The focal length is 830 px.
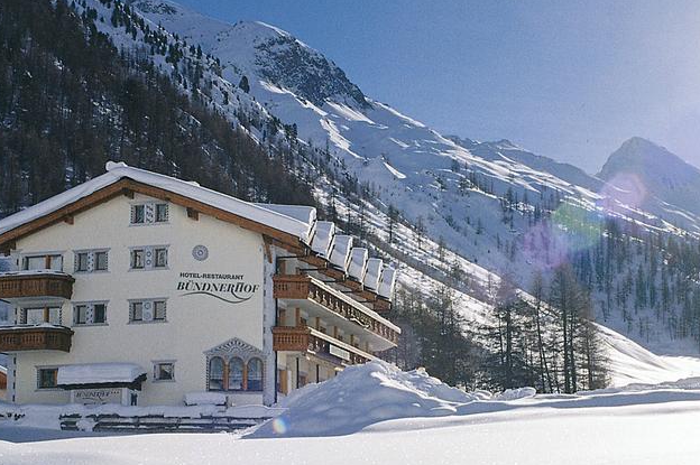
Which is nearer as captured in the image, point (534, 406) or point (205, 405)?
point (534, 406)

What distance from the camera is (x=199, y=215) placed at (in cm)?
4015

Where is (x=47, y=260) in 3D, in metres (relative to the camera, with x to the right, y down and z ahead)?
(-14.83, 1.41, 41.96)

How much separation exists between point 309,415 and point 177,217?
2337 cm

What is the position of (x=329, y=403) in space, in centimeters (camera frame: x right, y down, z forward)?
(-48, 401, 1936)

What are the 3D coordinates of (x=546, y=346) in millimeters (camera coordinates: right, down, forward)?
(13705, 7946, 57064)

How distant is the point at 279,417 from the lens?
18767mm

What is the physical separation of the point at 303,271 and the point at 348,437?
3001 centimetres

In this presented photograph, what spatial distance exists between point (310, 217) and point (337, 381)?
75.5ft

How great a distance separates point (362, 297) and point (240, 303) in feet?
55.6

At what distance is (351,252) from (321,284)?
9189mm

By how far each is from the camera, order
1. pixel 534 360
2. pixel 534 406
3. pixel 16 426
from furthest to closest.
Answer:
1. pixel 534 360
2. pixel 16 426
3. pixel 534 406

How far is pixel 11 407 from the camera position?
37919 millimetres

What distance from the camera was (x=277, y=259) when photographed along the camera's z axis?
40802 mm

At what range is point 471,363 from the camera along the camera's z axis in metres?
66.4

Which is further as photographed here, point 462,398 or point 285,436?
point 462,398

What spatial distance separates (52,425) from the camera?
3694 cm

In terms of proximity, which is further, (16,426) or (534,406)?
(16,426)

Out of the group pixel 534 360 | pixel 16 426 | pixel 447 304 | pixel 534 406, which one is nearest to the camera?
pixel 534 406

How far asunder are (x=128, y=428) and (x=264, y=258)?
9.94 m

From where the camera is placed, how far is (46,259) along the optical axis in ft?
138

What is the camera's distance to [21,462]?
10158mm

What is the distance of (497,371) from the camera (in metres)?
59.1
